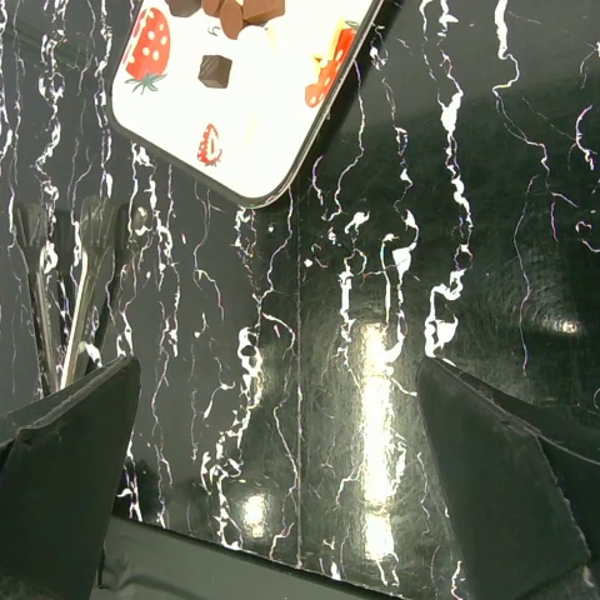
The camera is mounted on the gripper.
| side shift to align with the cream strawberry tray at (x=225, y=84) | left: 5.0 centimeters |
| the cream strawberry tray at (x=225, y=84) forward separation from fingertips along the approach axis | 36.7 centimeters |
